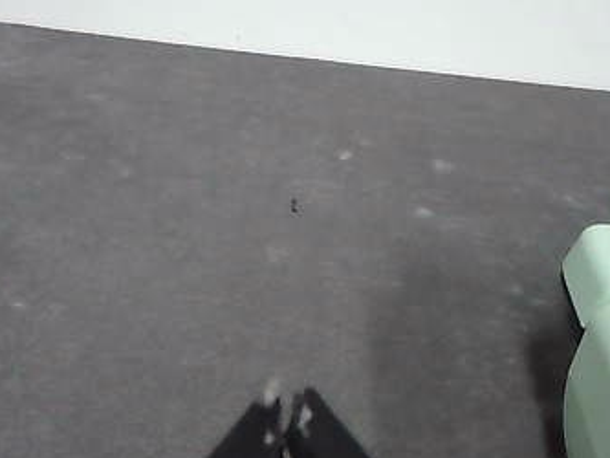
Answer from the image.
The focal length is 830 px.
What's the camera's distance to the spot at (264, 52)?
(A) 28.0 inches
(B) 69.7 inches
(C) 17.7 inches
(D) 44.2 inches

(A) 28.0 inches

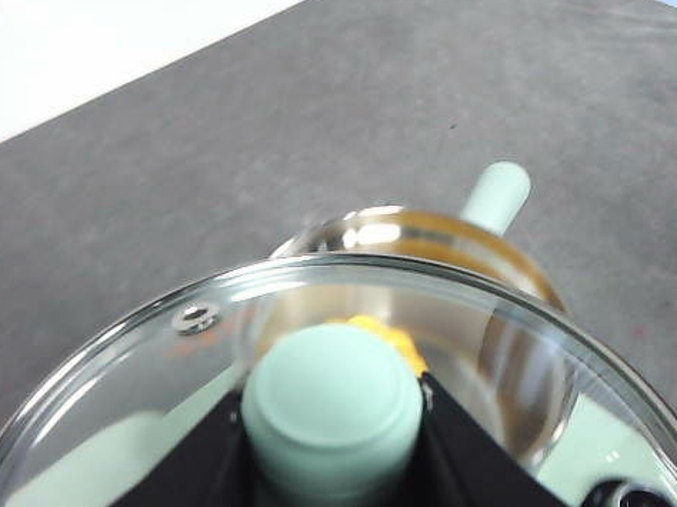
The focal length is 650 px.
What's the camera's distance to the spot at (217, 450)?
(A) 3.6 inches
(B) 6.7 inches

(A) 3.6 inches

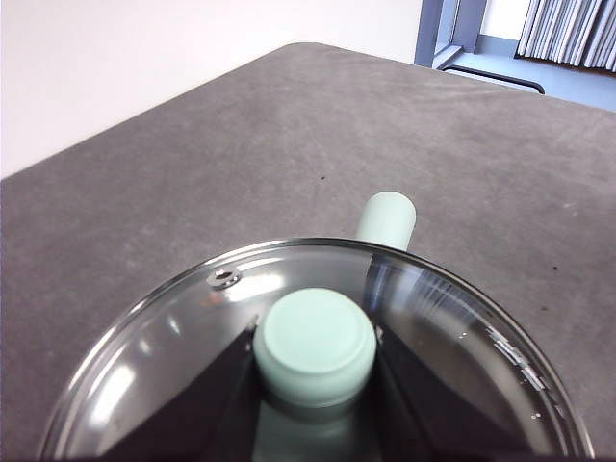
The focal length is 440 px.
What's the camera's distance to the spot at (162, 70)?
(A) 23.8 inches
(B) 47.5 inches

(A) 23.8 inches

